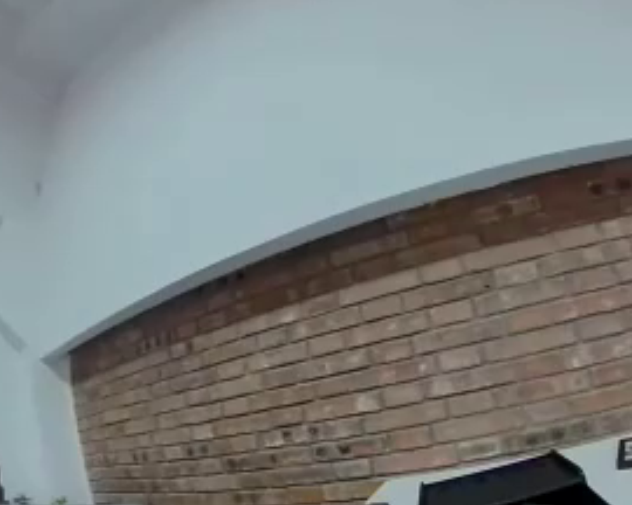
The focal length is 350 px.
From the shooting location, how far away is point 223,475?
105.6 centimetres

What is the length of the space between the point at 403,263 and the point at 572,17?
815 millimetres

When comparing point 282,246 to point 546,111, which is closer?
point 546,111

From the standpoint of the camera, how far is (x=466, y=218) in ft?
2.810

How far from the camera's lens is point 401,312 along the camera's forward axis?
881 mm

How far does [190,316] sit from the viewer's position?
4.180ft

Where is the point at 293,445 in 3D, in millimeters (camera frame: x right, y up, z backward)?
(-93, -537, -946)

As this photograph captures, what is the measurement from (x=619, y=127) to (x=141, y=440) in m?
1.831

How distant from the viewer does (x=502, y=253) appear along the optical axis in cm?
78.5

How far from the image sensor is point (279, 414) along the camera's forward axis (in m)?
0.994

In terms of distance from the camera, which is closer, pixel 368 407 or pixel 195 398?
pixel 368 407

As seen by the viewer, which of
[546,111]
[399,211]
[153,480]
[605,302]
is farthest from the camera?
[153,480]

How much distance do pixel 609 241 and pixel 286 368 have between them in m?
0.937

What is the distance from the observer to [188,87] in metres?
1.381

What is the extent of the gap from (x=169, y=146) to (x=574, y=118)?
4.136 ft

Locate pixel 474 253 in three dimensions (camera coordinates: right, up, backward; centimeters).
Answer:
(38.2, 0.9, -82.2)

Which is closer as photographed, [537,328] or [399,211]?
[537,328]

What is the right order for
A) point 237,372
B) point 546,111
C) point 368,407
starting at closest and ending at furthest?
point 546,111, point 368,407, point 237,372

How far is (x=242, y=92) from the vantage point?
47.37 inches

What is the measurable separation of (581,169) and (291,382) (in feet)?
3.225

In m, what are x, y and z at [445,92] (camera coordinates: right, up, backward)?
(0.291, 0.410, -0.834)

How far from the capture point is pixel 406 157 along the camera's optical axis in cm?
83.5

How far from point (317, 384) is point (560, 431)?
656 mm
